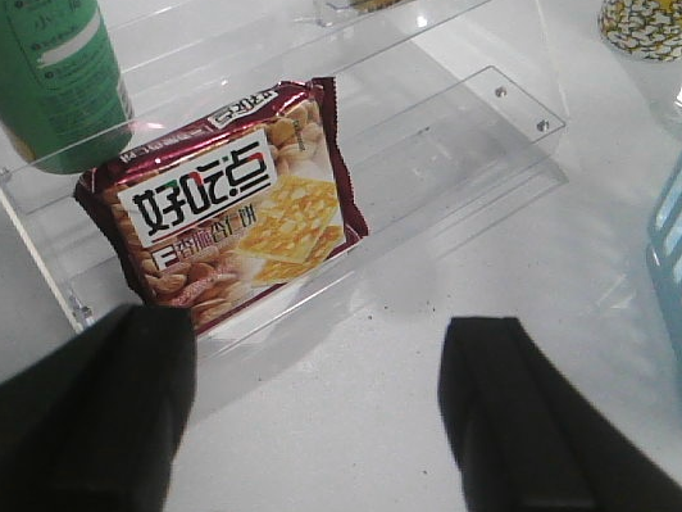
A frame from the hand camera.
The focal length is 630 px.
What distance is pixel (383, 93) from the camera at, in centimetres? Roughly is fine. 51cm
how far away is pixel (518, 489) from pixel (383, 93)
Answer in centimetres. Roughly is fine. 46cm
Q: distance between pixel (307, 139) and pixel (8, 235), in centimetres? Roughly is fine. 23cm
